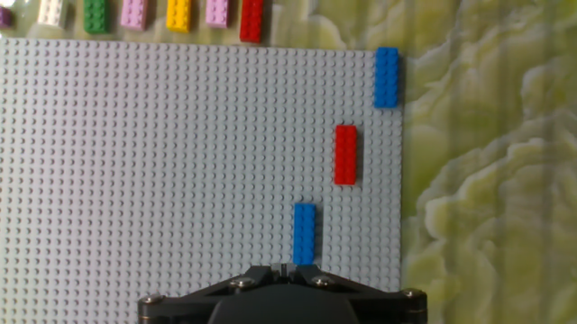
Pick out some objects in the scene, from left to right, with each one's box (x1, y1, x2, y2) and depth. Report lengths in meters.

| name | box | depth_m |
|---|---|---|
| gray studded baseplate | [0, 39, 402, 323] | 0.326 |
| purple toy brick | [0, 7, 12, 29] | 0.323 |
| blue toy brick | [293, 203, 316, 265] | 0.322 |
| red toy brick | [334, 125, 357, 185] | 0.323 |
| blue toy brick | [374, 48, 399, 108] | 0.325 |

